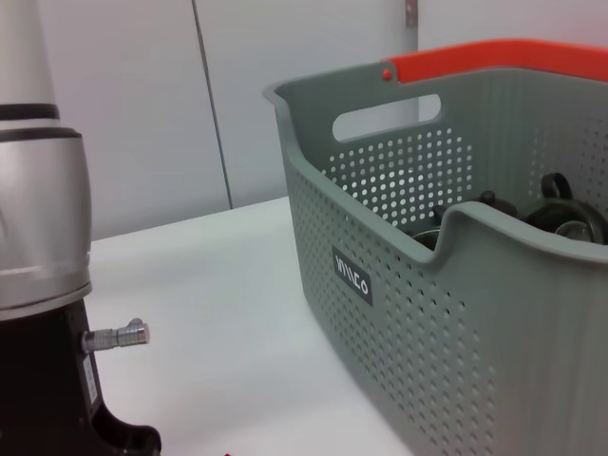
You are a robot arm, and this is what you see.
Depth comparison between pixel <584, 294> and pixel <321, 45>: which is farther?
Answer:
pixel <321, 45>
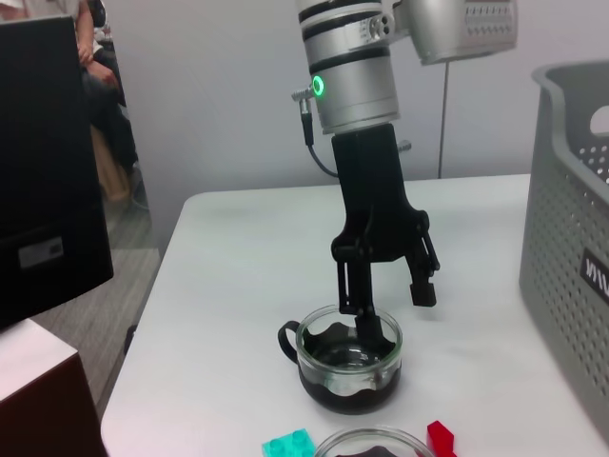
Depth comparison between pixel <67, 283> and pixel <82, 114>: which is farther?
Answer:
pixel <67, 283>
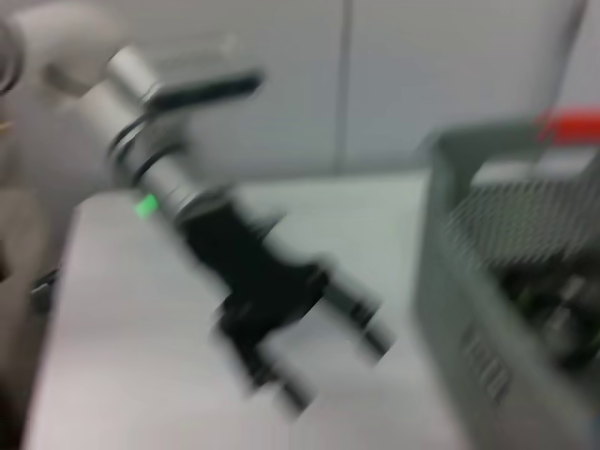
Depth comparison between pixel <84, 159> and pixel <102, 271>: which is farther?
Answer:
pixel <84, 159>
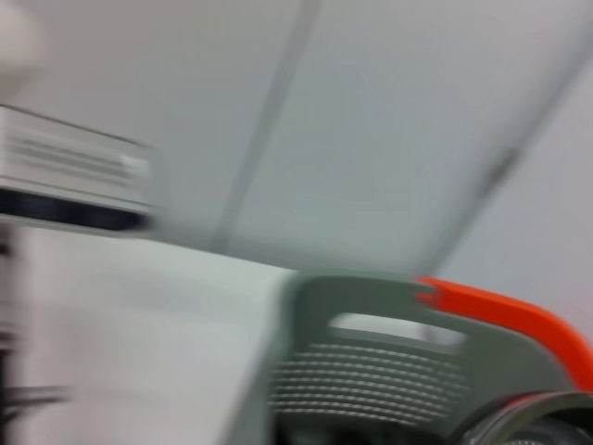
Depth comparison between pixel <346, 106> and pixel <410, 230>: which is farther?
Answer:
pixel <410, 230>
